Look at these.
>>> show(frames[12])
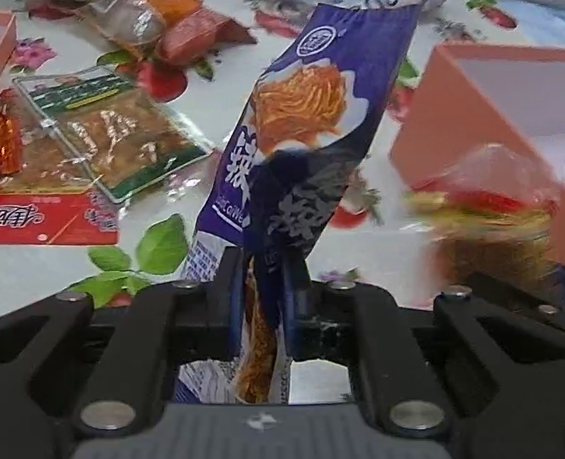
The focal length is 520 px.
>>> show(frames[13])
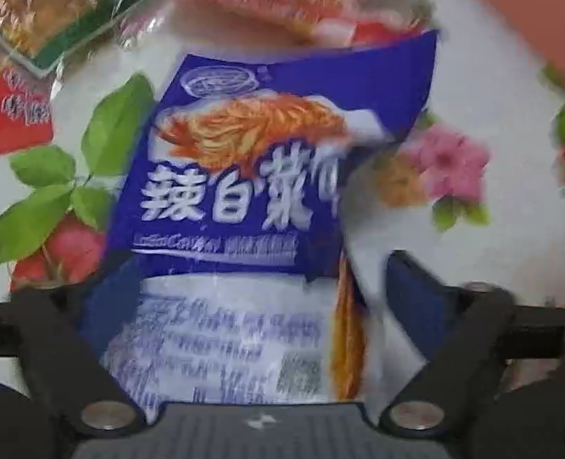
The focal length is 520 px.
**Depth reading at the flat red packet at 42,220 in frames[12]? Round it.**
Its depth is about 13 inches.

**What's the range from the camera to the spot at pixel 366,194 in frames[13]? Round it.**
Depth: 8 inches.

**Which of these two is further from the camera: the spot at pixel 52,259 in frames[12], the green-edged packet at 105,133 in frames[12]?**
The green-edged packet at 105,133 in frames[12] is more distant.

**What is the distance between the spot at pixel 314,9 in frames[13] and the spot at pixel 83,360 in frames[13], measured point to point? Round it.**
Best guess: 9 inches.

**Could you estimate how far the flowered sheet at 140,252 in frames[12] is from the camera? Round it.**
About 13 inches from the camera.

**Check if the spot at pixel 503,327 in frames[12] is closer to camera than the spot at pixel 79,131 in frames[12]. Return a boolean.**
True

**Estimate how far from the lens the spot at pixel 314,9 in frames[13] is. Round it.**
It's about 10 inches away.

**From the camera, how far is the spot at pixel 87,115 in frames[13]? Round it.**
Roughly 8 inches from the viewpoint.

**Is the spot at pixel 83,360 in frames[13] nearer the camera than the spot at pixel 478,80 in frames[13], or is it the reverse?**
The nearer one is the spot at pixel 83,360 in frames[13].

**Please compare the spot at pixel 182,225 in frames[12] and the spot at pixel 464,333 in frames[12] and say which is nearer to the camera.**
The nearer one is the spot at pixel 464,333 in frames[12].

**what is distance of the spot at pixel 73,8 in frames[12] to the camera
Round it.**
Somewhere near 19 inches.

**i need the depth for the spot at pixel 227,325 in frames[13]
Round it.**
It's roughly 7 inches from the lens.

